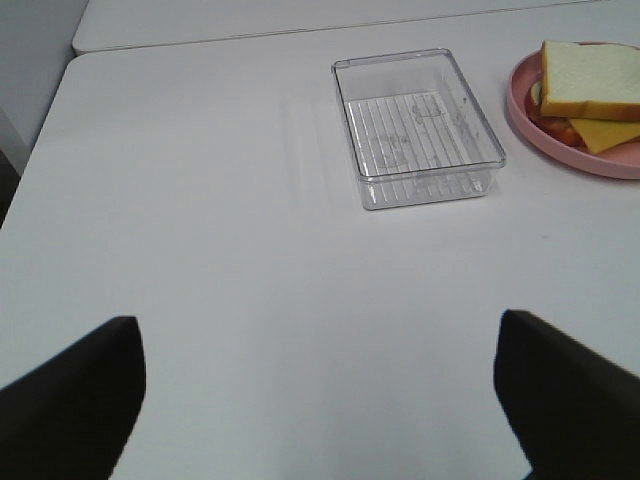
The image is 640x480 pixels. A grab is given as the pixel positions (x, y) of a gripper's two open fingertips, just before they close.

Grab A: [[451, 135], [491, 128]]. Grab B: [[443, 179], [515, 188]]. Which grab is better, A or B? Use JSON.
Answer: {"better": "A", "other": "slips"}

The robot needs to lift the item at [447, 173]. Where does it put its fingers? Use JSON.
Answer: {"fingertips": [[334, 148], [363, 147]]}

